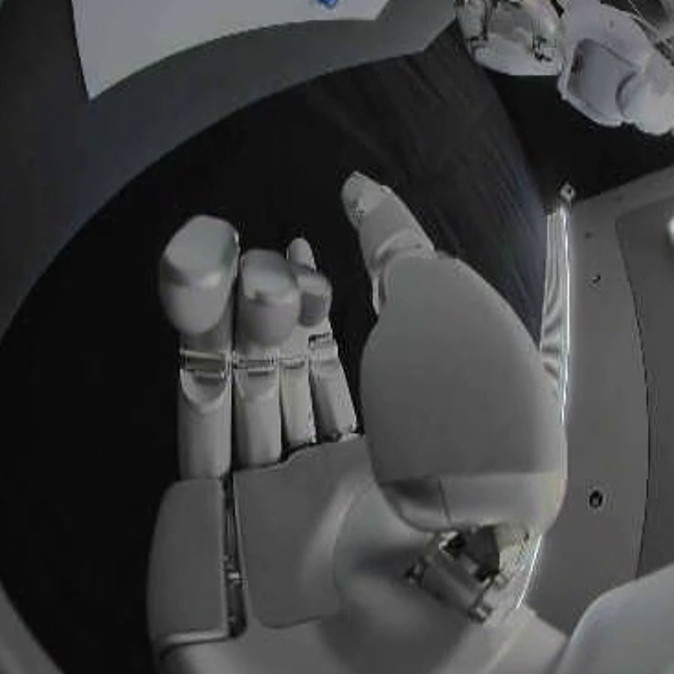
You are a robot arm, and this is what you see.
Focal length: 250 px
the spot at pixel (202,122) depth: 23.9 cm
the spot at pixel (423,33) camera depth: 41.3 cm
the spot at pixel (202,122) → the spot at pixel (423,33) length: 59.4 cm
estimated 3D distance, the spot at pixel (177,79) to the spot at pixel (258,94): 15.4 cm
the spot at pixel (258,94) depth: 27.5 cm
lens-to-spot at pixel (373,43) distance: 34.1 cm
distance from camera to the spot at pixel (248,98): 26.7 cm
